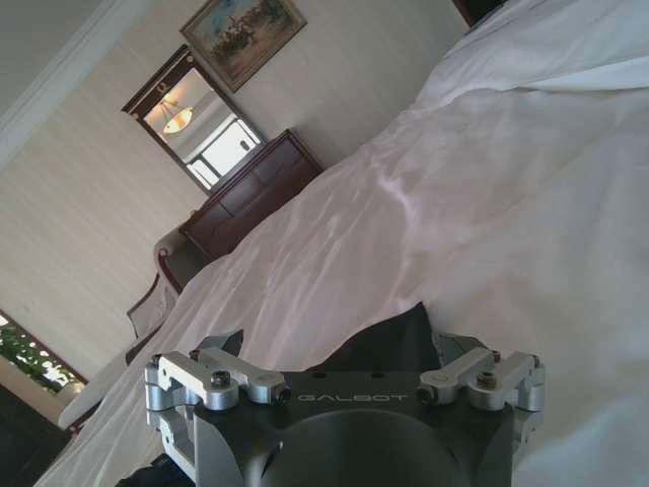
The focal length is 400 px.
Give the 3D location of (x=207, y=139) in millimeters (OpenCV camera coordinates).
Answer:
(-919, -868, 3215)

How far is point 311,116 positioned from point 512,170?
2.986 m

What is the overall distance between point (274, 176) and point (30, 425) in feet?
11.827

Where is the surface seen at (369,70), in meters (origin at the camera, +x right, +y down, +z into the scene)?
(0.382, -1.374, 3.087)

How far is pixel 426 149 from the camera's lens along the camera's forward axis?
2.159 feet

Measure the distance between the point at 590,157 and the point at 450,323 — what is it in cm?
15.9

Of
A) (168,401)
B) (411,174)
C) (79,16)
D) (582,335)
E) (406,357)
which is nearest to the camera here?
(168,401)

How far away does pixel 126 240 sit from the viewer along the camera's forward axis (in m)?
3.496

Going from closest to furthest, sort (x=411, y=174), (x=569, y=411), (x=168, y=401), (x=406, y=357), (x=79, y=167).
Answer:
1. (x=168, y=401)
2. (x=569, y=411)
3. (x=406, y=357)
4. (x=411, y=174)
5. (x=79, y=167)

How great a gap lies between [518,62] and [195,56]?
9.961ft

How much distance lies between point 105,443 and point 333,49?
10.033ft

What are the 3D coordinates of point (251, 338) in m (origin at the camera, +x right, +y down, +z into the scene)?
(-0.093, 0.125, 0.540)

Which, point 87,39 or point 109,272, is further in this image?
point 109,272

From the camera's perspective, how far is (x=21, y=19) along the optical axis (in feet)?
8.090

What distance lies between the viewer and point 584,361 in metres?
0.189

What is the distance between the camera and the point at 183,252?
3.031m

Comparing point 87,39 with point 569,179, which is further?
point 87,39

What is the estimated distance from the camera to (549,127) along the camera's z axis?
0.403 metres

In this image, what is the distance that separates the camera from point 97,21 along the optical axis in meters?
2.951

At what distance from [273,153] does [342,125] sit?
71.2 cm

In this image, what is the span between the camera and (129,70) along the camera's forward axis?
3.086 m

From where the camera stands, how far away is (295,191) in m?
2.915

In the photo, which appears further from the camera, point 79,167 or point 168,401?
point 79,167
